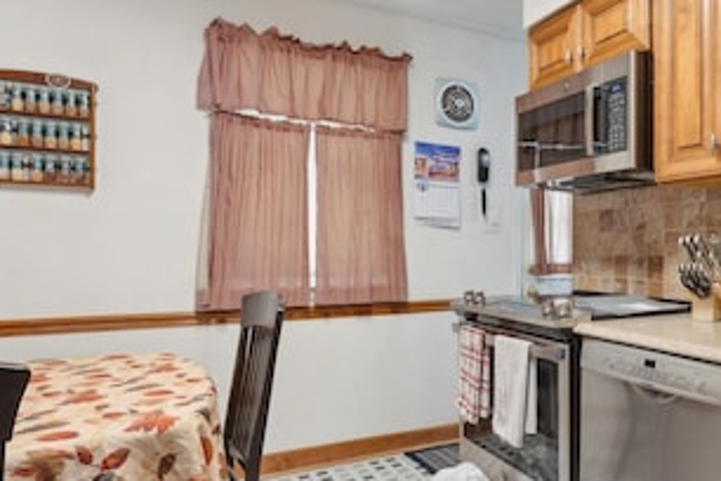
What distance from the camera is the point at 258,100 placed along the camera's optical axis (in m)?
3.14

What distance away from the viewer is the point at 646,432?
1472mm

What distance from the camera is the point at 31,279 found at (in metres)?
2.90

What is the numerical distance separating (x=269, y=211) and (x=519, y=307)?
1.45 metres

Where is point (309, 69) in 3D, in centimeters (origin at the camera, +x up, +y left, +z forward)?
(85, 21, 322)

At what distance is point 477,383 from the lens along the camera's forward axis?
7.38ft

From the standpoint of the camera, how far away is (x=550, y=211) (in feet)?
11.3

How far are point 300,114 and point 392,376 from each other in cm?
146

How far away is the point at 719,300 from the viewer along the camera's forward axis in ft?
5.68

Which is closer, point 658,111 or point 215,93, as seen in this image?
point 658,111

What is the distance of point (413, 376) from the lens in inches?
134

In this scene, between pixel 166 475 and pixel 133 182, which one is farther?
pixel 133 182

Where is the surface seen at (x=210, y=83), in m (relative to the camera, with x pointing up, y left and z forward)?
(0.72, 0.64, 3.09)

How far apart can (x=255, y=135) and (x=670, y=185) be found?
196cm

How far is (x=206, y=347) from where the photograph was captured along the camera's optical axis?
3.10 m

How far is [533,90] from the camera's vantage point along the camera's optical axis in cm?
251

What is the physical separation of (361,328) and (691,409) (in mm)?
2141

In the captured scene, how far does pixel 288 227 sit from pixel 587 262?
148 centimetres

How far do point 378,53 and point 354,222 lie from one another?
0.92 m

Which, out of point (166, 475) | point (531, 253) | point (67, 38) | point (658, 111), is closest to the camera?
point (166, 475)

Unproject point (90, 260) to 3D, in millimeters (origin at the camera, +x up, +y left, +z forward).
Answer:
(-96, 1105, 2972)

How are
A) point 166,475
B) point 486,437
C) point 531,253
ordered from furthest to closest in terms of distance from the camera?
point 531,253
point 486,437
point 166,475

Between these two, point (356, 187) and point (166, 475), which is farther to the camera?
point (356, 187)
